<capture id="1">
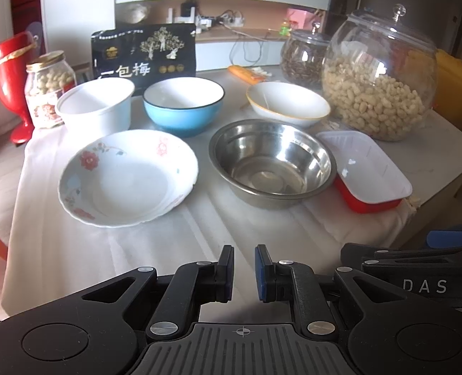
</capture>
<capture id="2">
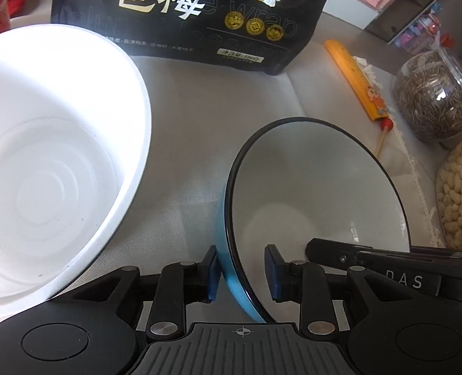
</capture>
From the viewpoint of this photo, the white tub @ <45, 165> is 15.4 cm away.
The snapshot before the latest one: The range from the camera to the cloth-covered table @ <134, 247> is 29.3 cm.
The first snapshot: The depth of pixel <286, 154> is 41.6 cm.
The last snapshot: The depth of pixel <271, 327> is 6.1 cm.
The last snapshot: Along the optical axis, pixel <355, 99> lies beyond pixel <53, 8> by 19.1 cm.
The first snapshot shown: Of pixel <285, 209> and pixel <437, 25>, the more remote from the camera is pixel <437, 25>.
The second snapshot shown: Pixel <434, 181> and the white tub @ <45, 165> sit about 52.0 cm from each other.
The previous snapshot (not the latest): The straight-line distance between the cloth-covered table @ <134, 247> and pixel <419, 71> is 58.9 cm.
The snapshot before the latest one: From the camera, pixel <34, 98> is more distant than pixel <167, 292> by 33.1 cm.
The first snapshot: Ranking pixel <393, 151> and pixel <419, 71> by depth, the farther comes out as pixel <393, 151>.
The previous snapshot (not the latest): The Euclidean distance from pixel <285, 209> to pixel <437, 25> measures 522.1 cm.
